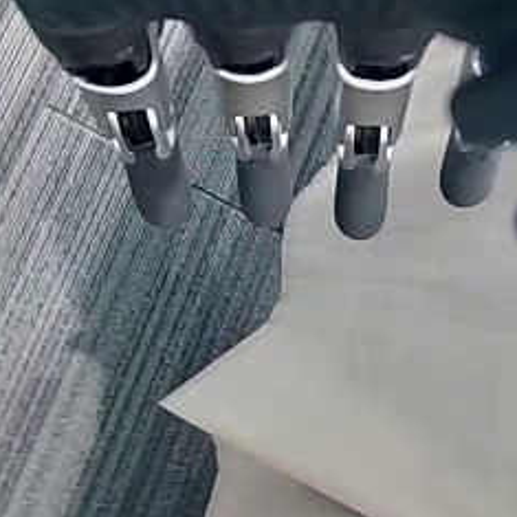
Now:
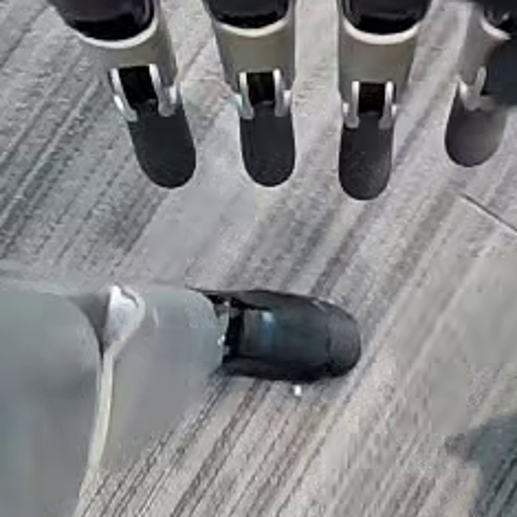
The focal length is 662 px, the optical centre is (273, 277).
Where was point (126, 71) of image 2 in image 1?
on the gripper
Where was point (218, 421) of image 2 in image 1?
out of view
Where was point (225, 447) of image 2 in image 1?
out of view
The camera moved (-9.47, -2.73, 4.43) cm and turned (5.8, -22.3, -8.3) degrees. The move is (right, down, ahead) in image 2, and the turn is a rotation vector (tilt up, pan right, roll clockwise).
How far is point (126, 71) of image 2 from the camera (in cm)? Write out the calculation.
Same point in image 1: it moves with the camera, so can't triangulate
Depth by eye ≈ 13.3 cm
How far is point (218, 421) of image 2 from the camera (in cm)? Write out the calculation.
Same point in image 1: out of view, so can't triangulate
Depth by eye ≈ 50.7 cm
